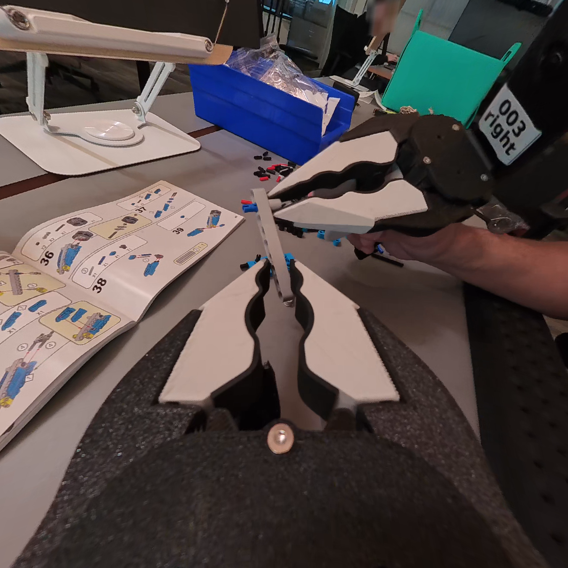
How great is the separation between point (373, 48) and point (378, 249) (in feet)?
4.655

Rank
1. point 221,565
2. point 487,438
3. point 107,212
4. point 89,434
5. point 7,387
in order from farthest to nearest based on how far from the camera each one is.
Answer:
1. point 107,212
2. point 487,438
3. point 7,387
4. point 89,434
5. point 221,565

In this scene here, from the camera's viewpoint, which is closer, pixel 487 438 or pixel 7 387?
pixel 7 387

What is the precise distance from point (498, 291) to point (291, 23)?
615.7 centimetres

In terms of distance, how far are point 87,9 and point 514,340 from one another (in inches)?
21.19

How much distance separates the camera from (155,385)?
2.61 inches

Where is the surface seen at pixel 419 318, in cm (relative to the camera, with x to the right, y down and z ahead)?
(15.9, 4.0, 28.0)

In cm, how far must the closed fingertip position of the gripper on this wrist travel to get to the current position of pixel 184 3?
36.0

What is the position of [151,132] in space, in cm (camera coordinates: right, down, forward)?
(-22.1, -25.2, 39.8)

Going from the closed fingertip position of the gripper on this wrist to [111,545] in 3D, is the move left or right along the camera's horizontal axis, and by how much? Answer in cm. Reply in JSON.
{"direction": "left", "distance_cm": 2.8}

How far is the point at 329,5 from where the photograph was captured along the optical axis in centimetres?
469.8

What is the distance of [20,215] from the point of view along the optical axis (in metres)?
0.233

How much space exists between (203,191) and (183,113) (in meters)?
0.292

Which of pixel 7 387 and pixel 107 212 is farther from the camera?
pixel 107 212

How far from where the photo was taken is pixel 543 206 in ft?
2.664

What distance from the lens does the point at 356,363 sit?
0.073 metres

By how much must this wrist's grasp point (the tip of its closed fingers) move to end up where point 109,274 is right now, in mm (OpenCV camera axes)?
(-148, 6, 50)

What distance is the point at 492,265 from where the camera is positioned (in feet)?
0.898

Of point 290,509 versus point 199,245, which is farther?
point 199,245

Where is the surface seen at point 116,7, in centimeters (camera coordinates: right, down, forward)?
(-16.4, -27.0, 23.3)

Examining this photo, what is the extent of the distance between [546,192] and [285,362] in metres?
1.364

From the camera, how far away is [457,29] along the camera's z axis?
4.331m

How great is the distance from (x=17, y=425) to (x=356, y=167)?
25.4 cm

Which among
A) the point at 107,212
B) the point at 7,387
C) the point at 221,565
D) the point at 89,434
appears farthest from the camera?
the point at 107,212

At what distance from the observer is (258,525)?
40mm

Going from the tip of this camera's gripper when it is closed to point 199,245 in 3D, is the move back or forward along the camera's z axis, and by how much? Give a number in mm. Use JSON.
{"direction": "forward", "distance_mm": 108}

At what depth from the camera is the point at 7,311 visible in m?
0.161
